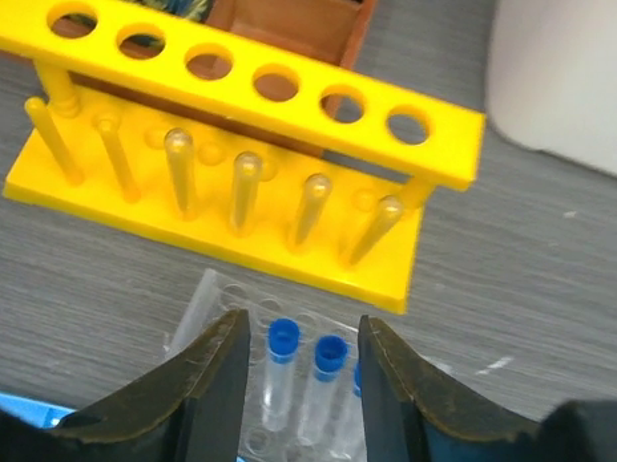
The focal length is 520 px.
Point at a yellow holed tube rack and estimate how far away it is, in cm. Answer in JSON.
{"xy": [158, 175], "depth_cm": 29.3}
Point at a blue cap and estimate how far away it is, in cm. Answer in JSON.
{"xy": [330, 352], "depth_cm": 21.1}
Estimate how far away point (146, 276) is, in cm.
28.8
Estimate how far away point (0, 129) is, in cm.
30.4
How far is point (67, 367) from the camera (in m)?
0.265
